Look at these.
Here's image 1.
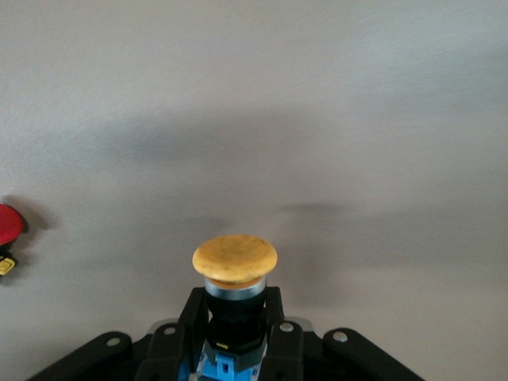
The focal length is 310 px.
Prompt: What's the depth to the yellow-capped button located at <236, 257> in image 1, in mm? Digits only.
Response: 133

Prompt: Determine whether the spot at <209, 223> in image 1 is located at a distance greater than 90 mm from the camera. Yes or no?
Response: Yes.

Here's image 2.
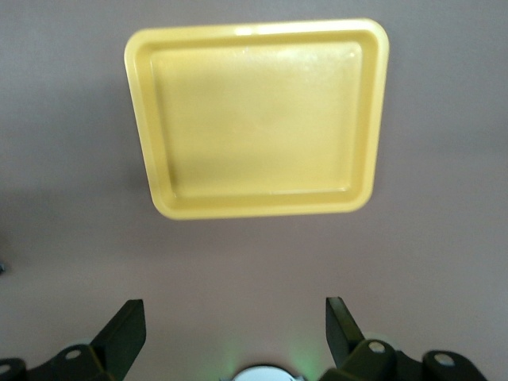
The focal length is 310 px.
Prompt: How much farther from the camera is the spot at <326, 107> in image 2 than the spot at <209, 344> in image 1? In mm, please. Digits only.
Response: 299

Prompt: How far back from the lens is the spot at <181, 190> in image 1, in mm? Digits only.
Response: 206

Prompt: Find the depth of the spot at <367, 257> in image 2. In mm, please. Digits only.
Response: 541

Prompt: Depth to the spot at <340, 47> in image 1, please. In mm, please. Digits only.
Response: 171

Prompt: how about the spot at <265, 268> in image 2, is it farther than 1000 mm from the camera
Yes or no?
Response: No.

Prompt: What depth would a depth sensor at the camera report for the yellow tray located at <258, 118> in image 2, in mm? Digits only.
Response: 440

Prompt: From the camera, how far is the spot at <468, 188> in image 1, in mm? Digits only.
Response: 183

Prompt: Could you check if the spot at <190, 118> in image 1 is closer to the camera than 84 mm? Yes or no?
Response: No.

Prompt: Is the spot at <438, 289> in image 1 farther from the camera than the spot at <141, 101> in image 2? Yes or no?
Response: No.

